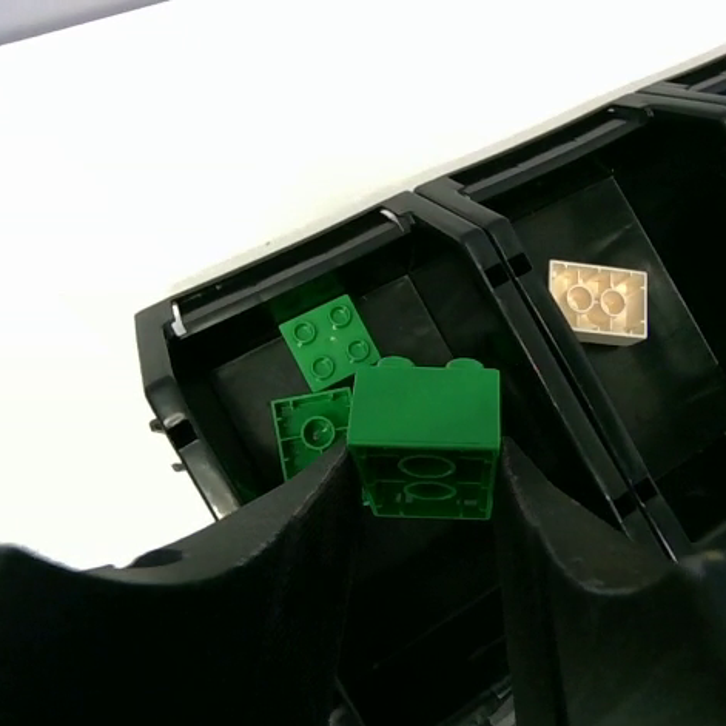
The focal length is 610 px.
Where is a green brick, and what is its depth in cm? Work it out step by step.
Location: (424, 435)
Edge pixels: (347, 436), (500, 440)
Size in the image = √((500 − 347)² + (440 − 436)²) = 153 px
Physical size ≈ 3.3 cm
Distance from the camera = focal length × physical size ÷ size in the image = 610 × 3.3 ÷ 153 = 13.2 cm
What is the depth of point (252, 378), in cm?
25.5
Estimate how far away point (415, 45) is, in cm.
29.2
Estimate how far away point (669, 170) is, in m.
0.27
